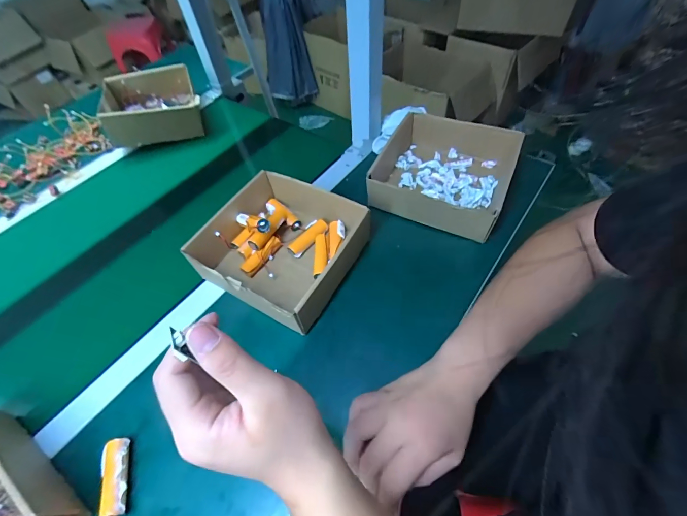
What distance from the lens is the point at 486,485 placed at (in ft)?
1.198

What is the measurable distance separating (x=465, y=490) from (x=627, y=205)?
1.208 ft

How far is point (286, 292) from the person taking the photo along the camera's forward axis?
1.561ft

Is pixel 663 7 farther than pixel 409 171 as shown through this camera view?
Yes

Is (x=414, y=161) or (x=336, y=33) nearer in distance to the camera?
(x=414, y=161)

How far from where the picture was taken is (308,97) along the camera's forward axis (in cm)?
211.2

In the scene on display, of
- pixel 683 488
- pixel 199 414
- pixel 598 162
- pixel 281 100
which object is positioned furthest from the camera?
pixel 281 100

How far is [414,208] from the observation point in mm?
485

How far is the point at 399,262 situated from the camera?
0.498 meters

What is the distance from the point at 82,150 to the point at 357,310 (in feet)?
2.330

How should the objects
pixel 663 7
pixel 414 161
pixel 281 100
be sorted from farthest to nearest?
1. pixel 281 100
2. pixel 663 7
3. pixel 414 161

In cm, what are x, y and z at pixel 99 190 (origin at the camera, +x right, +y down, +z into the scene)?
(-52.4, -14.5, 69.9)

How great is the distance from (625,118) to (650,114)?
0.091m

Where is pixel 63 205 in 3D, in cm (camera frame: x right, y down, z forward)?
(-57.6, -10.8, 67.0)

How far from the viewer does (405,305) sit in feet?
1.531

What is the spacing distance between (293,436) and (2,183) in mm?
868

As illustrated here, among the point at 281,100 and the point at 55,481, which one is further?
the point at 281,100

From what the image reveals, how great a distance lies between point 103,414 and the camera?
15.46 inches

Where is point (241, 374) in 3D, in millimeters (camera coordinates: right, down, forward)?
(-61, 70, 195)

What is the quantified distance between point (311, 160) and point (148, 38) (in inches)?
83.38

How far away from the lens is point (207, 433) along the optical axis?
19.1cm

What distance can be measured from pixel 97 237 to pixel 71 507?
57.2 cm

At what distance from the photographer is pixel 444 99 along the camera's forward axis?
4.985ft
